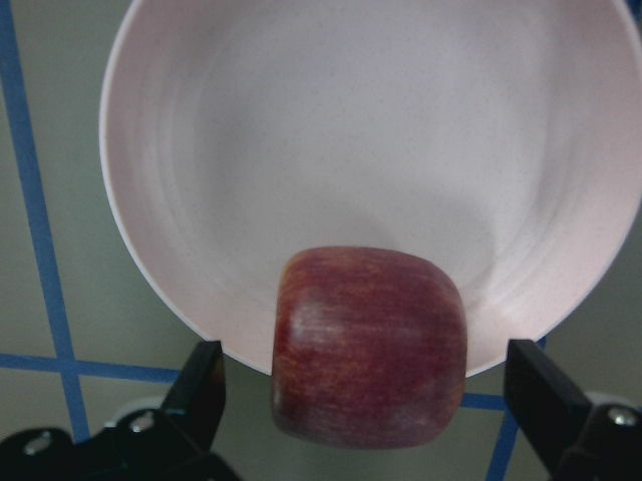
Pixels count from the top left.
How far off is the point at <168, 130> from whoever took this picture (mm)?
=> 184 millimetres.
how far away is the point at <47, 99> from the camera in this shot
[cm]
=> 19.4 centimetres.
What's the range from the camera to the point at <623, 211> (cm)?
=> 17.1 centimetres.
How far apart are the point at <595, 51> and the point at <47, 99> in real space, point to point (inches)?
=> 8.2 inches.
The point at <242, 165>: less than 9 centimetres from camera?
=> No.
